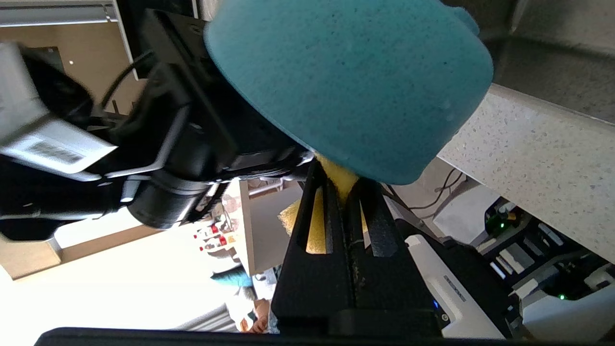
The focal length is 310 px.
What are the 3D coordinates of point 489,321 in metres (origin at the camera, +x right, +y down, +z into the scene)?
(0.242, 0.200, 0.413)

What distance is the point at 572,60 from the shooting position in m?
0.392

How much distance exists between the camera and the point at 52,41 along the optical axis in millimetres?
2260

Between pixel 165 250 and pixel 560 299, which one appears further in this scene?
pixel 165 250

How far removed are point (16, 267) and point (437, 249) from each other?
3683mm

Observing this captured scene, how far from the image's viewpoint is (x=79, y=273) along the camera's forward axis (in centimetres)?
299.5

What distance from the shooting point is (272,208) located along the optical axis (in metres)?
1.887

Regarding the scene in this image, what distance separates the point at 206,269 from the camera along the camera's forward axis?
11.795ft

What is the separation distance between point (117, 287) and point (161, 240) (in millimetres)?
615

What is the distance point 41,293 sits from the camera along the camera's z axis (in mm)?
2850

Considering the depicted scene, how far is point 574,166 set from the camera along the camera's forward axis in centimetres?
26.3

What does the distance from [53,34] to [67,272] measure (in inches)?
83.61

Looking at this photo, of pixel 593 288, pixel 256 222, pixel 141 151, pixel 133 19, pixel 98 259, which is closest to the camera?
pixel 141 151

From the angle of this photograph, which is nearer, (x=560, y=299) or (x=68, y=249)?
(x=560, y=299)

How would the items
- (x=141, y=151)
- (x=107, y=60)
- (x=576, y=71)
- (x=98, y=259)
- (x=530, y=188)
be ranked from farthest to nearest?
(x=98, y=259), (x=107, y=60), (x=576, y=71), (x=530, y=188), (x=141, y=151)

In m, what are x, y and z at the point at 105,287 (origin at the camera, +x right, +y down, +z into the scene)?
(-2.055, 1.164, 3.117)

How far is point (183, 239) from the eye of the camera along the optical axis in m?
3.430

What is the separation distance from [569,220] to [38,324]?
4013mm

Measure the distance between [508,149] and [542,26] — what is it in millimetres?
262

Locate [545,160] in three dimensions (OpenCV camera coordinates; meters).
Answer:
(0.216, -0.011, 0.282)

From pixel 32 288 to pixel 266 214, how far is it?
259.6 centimetres

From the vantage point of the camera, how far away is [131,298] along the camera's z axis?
326.3cm
